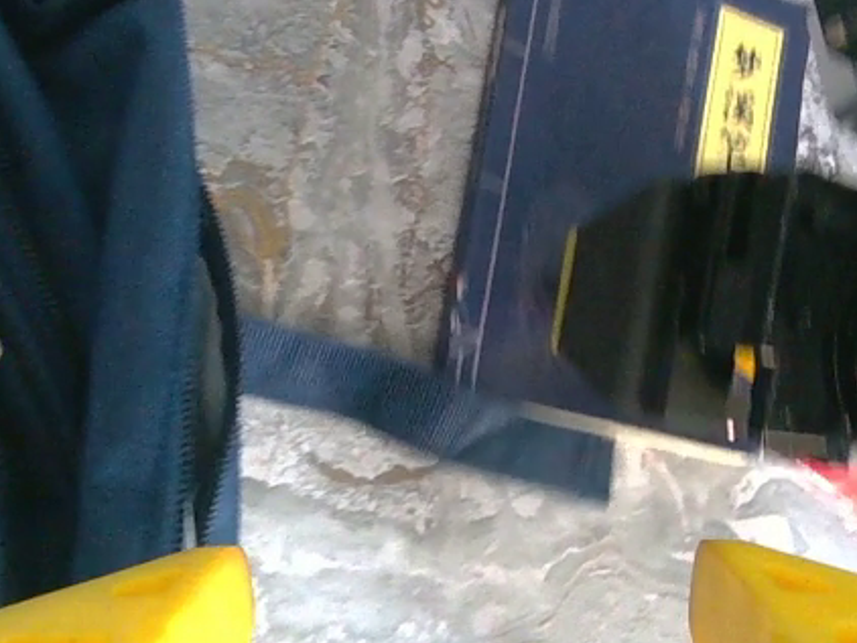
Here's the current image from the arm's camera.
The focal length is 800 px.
### For this frame, decide whether the end effector is aligned with the loose strap seen at column 386, row 394 to within 30 millimetres. Write 1 for yes and 0 for no.
0

### What lateral offset separates the dark blue book seen at column 630, row 147 from the gripper's fingertips?
60 millimetres to the right

### The dark blue book seen at column 630, row 147 — how far ahead of the fingertips along the approach axis?
219 millimetres

